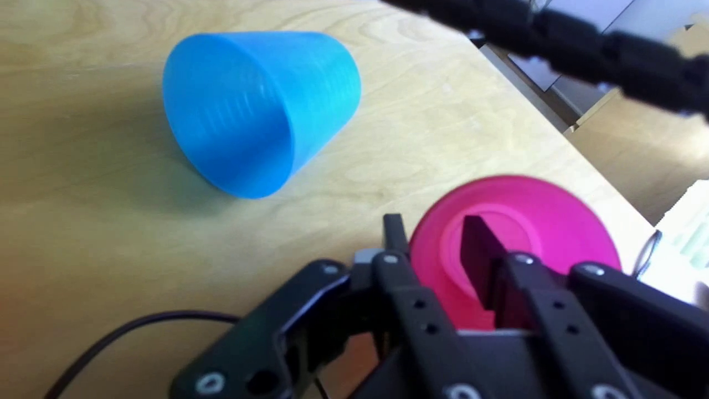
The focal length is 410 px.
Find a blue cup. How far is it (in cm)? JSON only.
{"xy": [284, 75], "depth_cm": 16.5}
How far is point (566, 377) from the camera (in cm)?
7.3
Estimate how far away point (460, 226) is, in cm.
17.1
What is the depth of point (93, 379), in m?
0.144
